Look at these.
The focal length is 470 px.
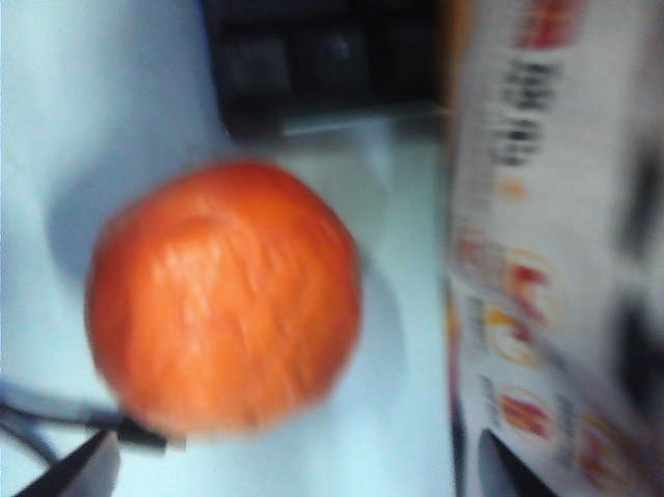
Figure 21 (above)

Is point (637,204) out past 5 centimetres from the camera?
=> Yep.
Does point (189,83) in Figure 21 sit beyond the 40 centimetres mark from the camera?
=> Nope.
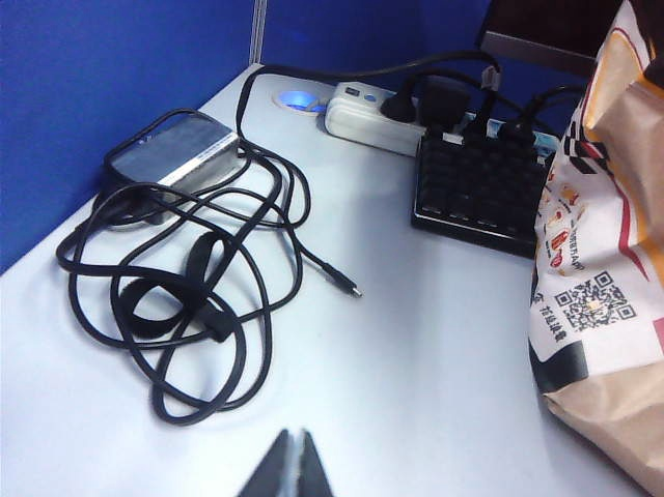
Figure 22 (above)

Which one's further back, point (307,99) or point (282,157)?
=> Point (307,99).
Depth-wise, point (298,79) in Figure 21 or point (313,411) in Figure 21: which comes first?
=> Point (298,79) in Figure 21.
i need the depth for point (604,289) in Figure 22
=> 23.9 centimetres.
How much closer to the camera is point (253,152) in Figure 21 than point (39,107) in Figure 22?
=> 9.2 centimetres.
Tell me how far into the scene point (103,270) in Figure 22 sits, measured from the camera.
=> 24.4 centimetres.
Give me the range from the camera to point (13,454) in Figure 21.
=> 15.9 centimetres.
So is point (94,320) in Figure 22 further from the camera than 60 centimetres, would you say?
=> Nope.
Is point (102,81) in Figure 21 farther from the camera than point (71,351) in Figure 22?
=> Nope.
